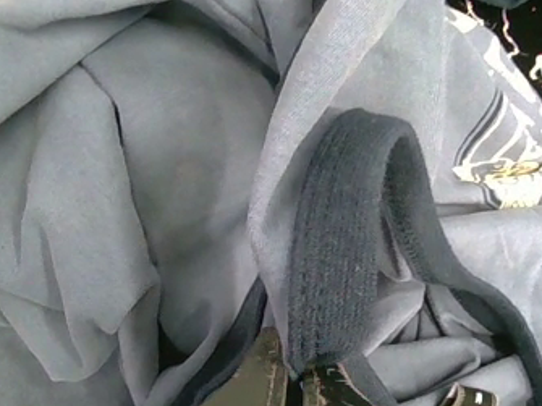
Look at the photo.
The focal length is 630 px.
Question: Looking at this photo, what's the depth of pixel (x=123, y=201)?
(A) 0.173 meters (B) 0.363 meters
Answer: (A) 0.173 meters

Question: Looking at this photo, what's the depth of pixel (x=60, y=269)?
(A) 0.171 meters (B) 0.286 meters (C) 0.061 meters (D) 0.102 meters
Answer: (A) 0.171 meters

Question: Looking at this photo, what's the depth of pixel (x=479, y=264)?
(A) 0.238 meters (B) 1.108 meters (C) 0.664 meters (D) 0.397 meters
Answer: (A) 0.238 meters

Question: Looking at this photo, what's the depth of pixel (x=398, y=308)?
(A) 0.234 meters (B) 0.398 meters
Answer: (A) 0.234 meters

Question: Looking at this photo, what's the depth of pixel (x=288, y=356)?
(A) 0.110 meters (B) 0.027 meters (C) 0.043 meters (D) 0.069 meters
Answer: (A) 0.110 meters

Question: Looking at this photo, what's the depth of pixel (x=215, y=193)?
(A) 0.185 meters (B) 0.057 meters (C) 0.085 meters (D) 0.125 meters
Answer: (A) 0.185 meters

